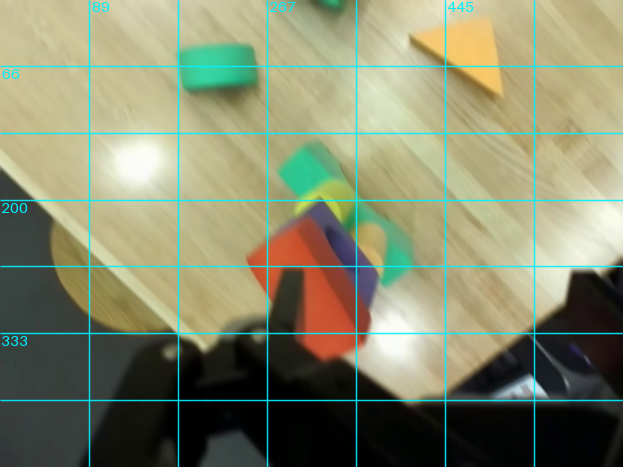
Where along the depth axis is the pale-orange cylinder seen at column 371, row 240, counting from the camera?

39.7 cm

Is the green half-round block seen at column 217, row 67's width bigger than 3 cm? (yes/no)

Yes

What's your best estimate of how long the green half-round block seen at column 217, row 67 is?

7.6 cm

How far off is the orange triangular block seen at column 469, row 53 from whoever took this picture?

43.3 cm

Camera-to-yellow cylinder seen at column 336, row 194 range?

39.1 cm

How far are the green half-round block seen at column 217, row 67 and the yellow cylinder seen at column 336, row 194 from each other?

19.1 cm

